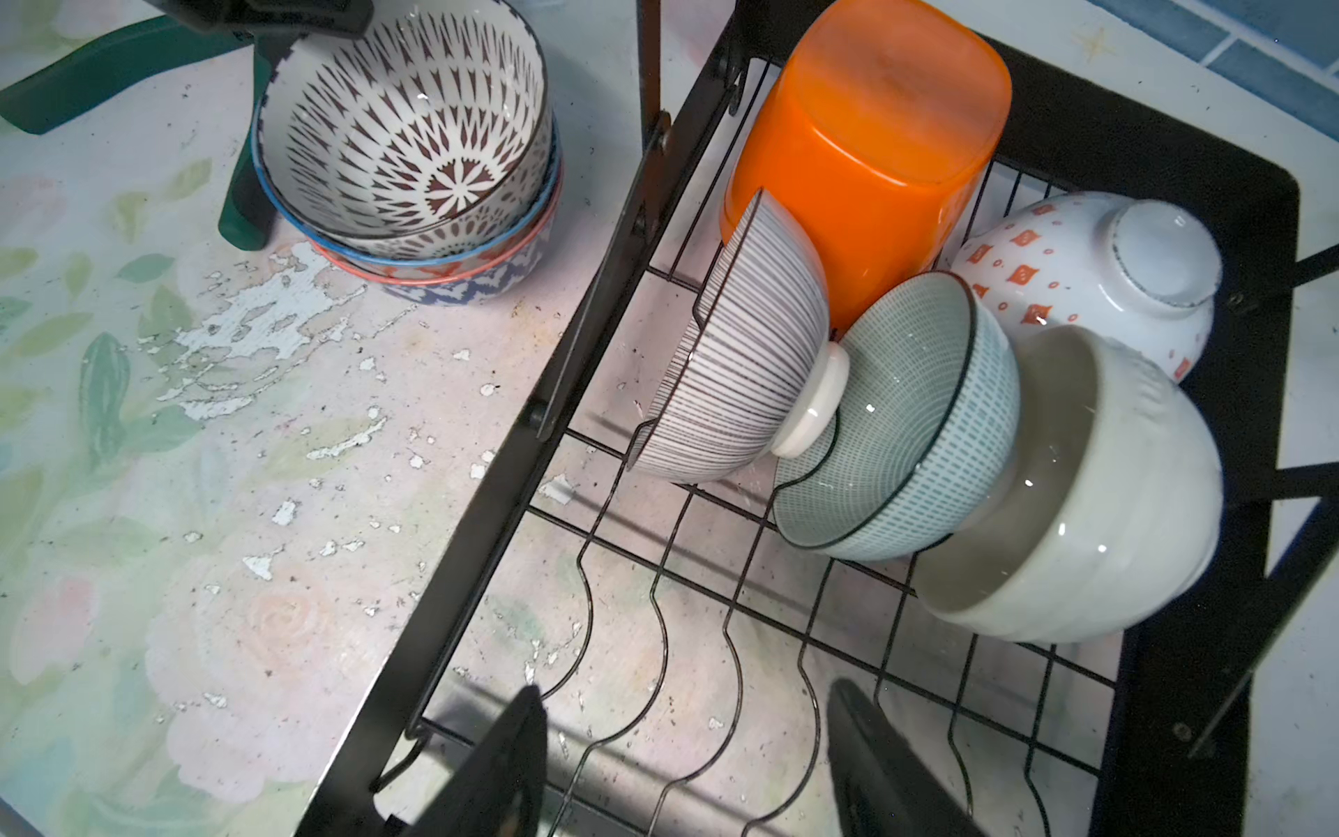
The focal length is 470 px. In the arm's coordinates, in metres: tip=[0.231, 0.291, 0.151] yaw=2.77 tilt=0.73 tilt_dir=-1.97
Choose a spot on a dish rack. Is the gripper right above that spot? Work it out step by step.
Dish rack: at (741, 620)
Going straight down, the gripper lands at: (667, 631)
Offset right in the image ≈ 0.036 m
Offset up in the image ≈ 0.004 m
Image right, in the arm's axes = (cos(yaw), sin(yaw)) = (cos(2.77), sin(2.77)) = (-0.932, 0.363)
Image up, in the arm's axes = (-sin(yaw), cos(yaw)) = (-0.363, -0.932)
Move = offset right × image right + offset up × image up = 0.036 × (-0.932, 0.363) + 0.004 × (-0.363, -0.932) = (-0.035, 0.009) m
New position = tip + move = (0.231, 0.291) + (-0.035, 0.009) = (0.196, 0.300) m
Distance to move = √((-0.035)² + 0.009²) = 0.036 m
Lined up (within 0.02 m)? 0.036 ≥ 0.02, so no
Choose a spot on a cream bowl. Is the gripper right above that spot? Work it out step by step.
Cream bowl: at (1090, 538)
Going straight down, the gripper lands at: (667, 631)
Offset right in the image ≈ 0.119 m
Offset up in the image ≈ 0.033 m
Image right, in the arm's axes = (cos(yaw), sin(yaw)) = (cos(2.77), sin(2.77)) = (-0.932, 0.363)
Image up, in the arm's axes = (-sin(yaw), cos(yaw)) = (-0.363, -0.932)
Move = offset right × image right + offset up × image up = 0.119 × (-0.932, 0.363) + 0.033 × (-0.363, -0.932) = (-0.123, 0.012) m
New position = tip + move = (0.231, 0.291) + (-0.123, 0.012) = (0.108, 0.303) m
Distance to move = √((-0.123)² + 0.012²) = 0.124 m
Lined up (within 0.02 m)? 0.124 ≥ 0.02, so no
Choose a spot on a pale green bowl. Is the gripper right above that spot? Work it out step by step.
Pale green bowl: at (941, 425)
Going straight down, the gripper lands at: (667, 631)
Offset right in the image ≈ 0.078 m
Offset up in the image ≈ 0.062 m
Image right, in the arm's axes = (cos(yaw), sin(yaw)) = (cos(2.77), sin(2.77)) = (-0.932, 0.363)
Image up, in the arm's axes = (-sin(yaw), cos(yaw)) = (-0.363, -0.932)
Move = offset right × image right + offset up × image up = 0.078 × (-0.932, 0.363) + 0.062 × (-0.363, -0.932) = (-0.095, -0.029) m
New position = tip + move = (0.231, 0.291) + (-0.095, -0.029) = (0.136, 0.262) m
Distance to move = √((-0.095)² + (-0.029)²) = 0.099 m
Lined up (within 0.02 m)? 0.099 ≥ 0.02, so no
